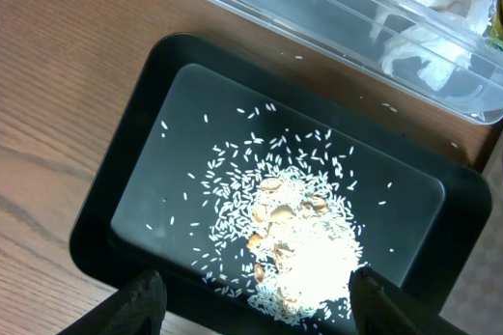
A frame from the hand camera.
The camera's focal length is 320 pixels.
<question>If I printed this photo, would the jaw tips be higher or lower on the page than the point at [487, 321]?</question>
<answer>Higher.</answer>
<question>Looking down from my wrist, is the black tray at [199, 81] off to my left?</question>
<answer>Yes.</answer>
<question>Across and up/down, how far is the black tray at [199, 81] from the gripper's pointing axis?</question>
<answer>4.4 centimeters to the left and 2.8 centimeters up.</answer>
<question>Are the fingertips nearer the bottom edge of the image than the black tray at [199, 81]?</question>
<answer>Yes.</answer>
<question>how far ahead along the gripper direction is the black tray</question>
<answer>~18.9 centimeters.</answer>
